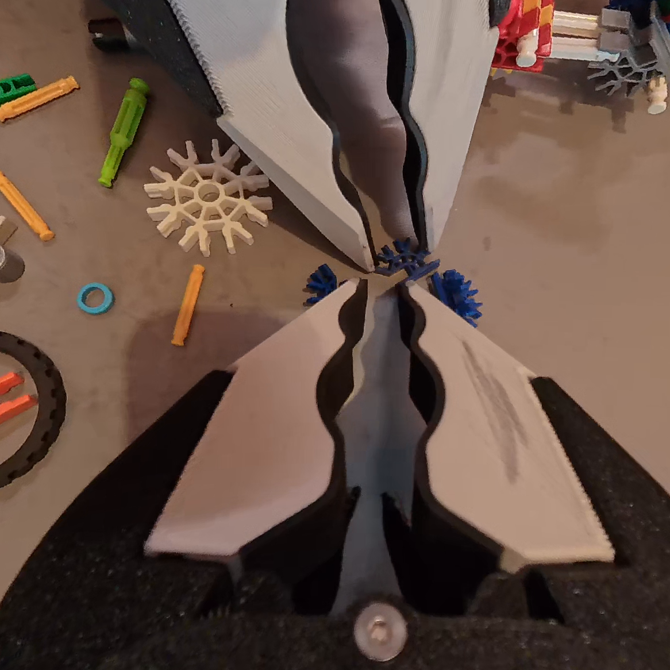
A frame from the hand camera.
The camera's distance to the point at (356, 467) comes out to 14.2 cm.
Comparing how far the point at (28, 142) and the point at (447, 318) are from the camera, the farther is the point at (28, 142).
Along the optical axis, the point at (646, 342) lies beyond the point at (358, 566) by 2.1 cm.
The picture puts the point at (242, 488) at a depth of 7.4 cm.
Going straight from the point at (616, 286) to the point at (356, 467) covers 11.5 cm.
